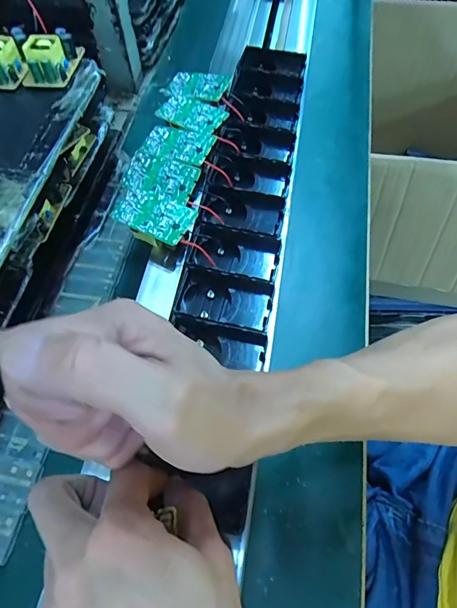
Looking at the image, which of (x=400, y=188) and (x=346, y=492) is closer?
(x=346, y=492)

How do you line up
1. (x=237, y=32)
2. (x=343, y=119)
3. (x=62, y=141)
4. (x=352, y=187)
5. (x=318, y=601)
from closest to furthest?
(x=318, y=601)
(x=62, y=141)
(x=352, y=187)
(x=343, y=119)
(x=237, y=32)

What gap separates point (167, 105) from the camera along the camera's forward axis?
0.397 meters

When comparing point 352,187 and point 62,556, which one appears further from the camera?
point 352,187

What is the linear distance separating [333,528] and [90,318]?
247 mm

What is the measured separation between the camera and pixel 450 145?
1.051 meters

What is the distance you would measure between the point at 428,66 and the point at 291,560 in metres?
0.936

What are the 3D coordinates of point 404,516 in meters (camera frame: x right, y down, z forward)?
(0.173, 0.209, 0.403)

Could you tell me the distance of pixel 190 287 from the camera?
329 mm

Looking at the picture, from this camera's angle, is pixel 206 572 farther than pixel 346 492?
No

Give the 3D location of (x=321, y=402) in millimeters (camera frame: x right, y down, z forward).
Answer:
(47, 50, 207)

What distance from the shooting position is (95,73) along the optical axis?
1.164ft

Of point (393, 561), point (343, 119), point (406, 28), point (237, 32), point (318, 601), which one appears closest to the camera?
point (318, 601)

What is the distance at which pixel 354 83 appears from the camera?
568mm

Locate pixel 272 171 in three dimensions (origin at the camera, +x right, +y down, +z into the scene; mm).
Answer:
(41, -124, 383)

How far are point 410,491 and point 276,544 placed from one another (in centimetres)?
19.4

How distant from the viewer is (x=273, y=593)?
285 millimetres

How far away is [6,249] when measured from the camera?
0.878 ft

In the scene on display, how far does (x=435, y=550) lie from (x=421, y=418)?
0.688ft

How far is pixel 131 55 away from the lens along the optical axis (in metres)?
0.505

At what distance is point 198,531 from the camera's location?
0.691 ft

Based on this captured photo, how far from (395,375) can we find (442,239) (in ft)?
1.461

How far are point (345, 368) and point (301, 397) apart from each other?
3.5 centimetres
